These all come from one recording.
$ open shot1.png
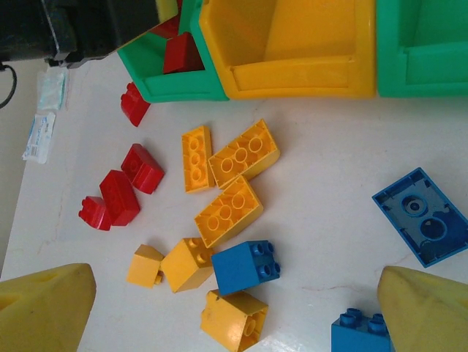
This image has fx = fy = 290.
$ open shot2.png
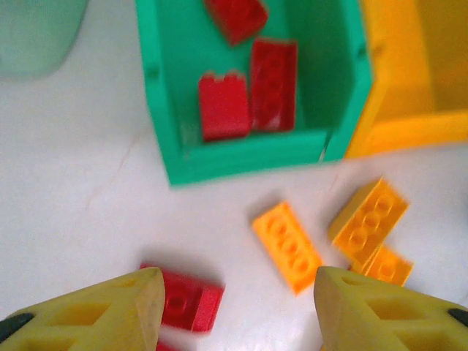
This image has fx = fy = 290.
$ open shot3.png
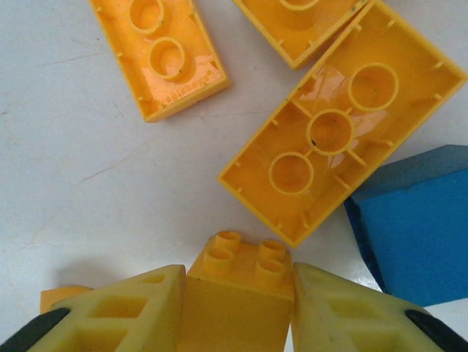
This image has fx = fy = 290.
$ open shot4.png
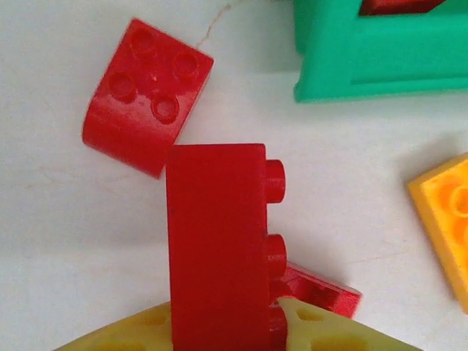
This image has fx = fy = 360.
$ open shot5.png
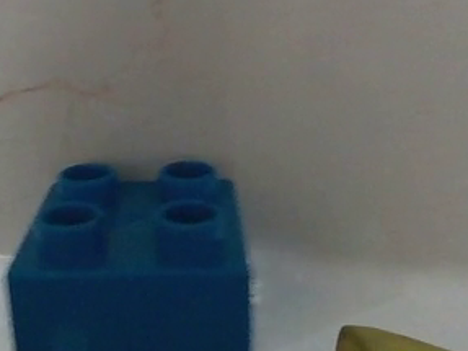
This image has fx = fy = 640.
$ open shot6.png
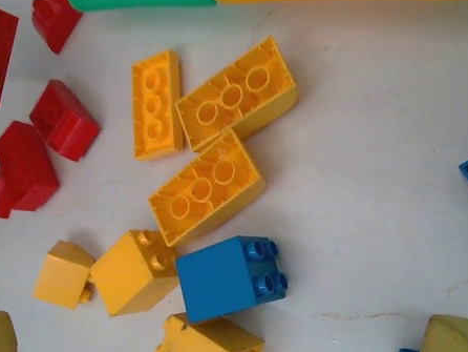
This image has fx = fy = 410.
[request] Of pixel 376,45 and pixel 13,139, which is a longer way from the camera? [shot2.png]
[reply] pixel 13,139
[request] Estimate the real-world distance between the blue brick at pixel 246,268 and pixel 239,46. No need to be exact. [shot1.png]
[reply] ~18 cm
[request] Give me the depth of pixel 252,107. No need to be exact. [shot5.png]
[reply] ~11 cm
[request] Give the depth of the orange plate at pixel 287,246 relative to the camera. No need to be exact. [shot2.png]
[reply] ~21 cm
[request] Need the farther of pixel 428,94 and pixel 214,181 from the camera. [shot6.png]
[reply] pixel 214,181
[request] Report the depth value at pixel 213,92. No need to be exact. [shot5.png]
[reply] ~10 cm
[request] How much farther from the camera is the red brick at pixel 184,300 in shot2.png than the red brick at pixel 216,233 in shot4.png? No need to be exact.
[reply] 12 cm
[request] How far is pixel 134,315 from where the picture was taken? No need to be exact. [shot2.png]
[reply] ~7 cm
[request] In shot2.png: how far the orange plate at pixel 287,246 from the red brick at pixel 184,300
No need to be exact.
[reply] ~8 cm
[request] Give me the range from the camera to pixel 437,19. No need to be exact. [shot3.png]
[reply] ~9 cm
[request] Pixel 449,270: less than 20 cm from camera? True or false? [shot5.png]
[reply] true
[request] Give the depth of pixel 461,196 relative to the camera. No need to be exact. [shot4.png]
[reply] ~15 cm
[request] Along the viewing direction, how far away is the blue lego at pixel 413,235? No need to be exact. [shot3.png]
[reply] ~7 cm
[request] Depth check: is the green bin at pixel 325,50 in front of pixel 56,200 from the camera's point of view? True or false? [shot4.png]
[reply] true
